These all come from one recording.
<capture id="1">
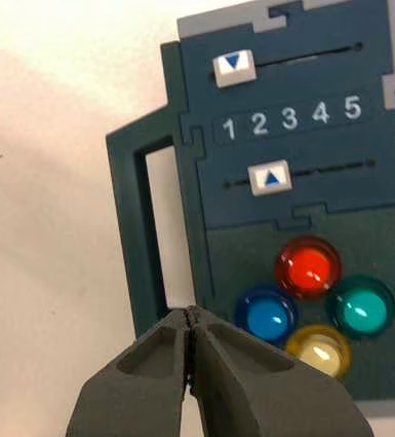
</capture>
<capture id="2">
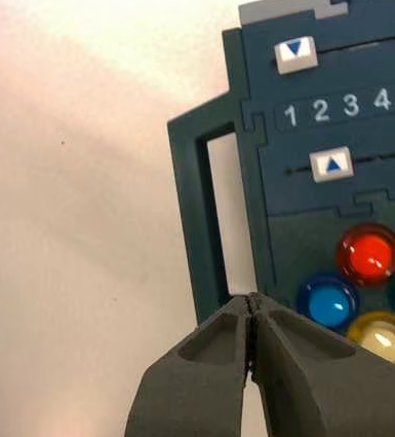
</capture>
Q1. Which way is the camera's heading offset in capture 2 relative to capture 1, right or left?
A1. Left.

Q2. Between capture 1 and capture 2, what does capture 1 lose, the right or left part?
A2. Left.

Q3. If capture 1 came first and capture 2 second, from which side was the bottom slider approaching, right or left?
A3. Left.

